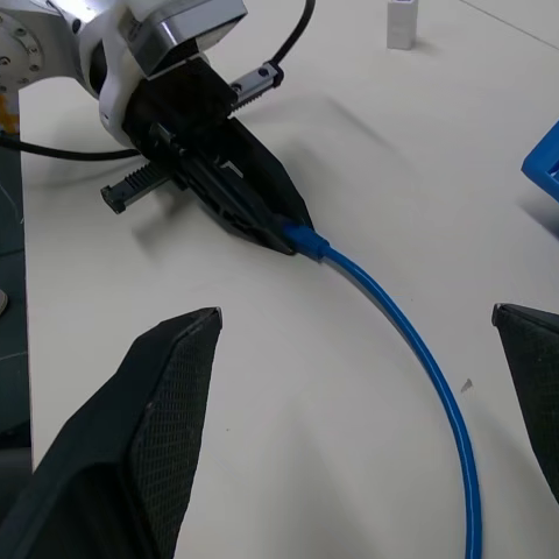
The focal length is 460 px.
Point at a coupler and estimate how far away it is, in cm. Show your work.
Pixel: (402, 25)
Opposite edges: (387, 25), (416, 25)
Apparent span = 416 − 387 = 29 px
True span ≈ 2.1 cm
Distance = focal length × true span / apparent span = 460 × 2.1 / 29 = 33.3 cm
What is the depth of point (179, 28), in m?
0.17
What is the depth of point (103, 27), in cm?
22.0
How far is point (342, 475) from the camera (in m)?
0.17
